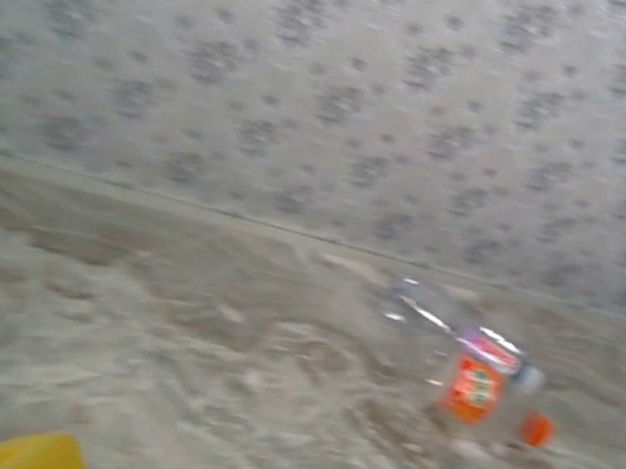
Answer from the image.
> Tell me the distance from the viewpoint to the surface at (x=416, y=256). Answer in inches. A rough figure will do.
27
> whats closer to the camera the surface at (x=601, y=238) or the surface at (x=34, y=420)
surface at (x=34, y=420)
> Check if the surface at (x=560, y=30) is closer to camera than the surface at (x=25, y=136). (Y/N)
Y
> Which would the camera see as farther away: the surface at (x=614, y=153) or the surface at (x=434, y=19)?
surface at (x=614, y=153)
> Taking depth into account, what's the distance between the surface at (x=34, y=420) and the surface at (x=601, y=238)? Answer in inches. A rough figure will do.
23
